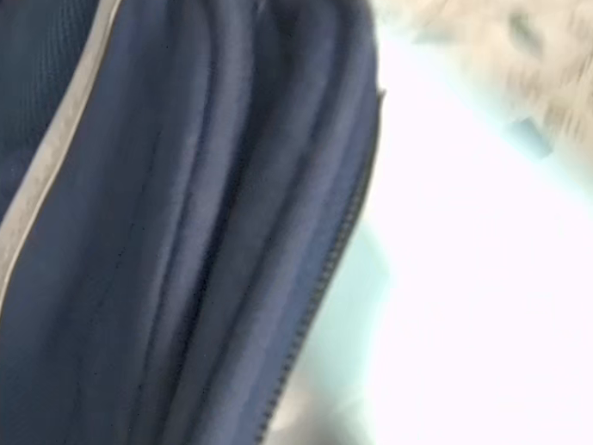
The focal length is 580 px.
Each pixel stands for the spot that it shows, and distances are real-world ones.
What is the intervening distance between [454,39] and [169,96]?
0.36 m

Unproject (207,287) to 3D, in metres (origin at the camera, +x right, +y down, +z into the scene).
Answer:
(-0.012, 0.008, 0.078)

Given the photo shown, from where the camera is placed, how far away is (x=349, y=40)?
0.298 ft

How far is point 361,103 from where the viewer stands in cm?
8.8

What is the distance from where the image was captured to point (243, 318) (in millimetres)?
74

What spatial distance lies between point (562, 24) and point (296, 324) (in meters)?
0.42

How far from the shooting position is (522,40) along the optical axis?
1.437 feet

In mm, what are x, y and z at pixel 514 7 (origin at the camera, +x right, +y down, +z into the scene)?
(126, -124, 446)

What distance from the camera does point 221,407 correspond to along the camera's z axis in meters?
0.07

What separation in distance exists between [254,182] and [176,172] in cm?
1.2

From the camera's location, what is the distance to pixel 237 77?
91mm

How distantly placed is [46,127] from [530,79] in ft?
1.22

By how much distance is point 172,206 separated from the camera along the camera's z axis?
0.08 m

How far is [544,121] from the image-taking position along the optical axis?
1.377 ft

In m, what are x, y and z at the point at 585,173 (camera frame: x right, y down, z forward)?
(0.157, -0.023, 0.412)

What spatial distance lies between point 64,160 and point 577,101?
1.264ft

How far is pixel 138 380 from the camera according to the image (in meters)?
0.08
